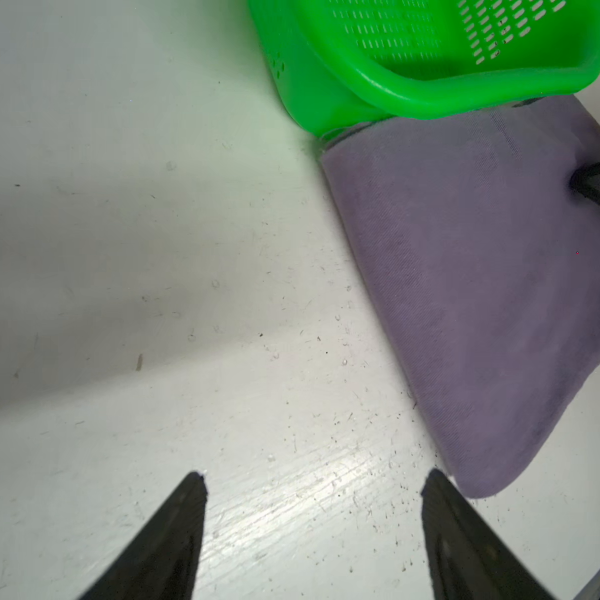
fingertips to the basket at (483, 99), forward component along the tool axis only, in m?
approx. 0.138 m
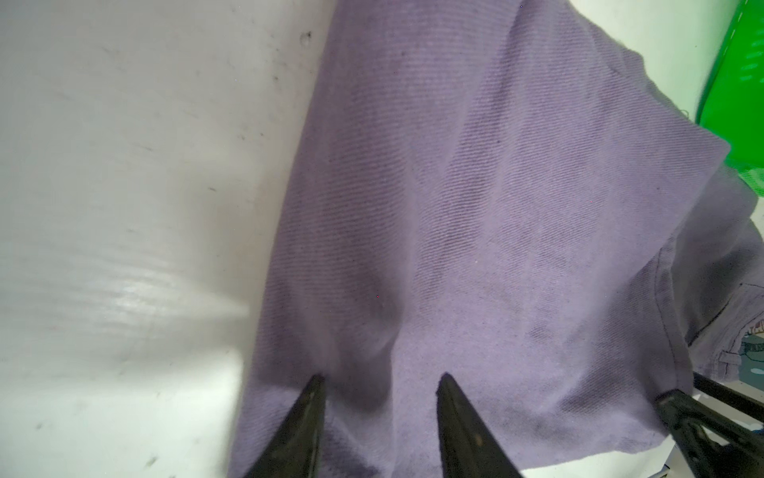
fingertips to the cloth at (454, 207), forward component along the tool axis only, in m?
approx. 0.039 m
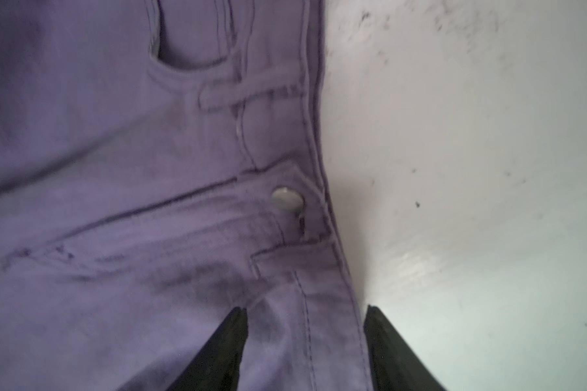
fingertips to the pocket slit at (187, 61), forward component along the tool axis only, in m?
approx. 0.080 m
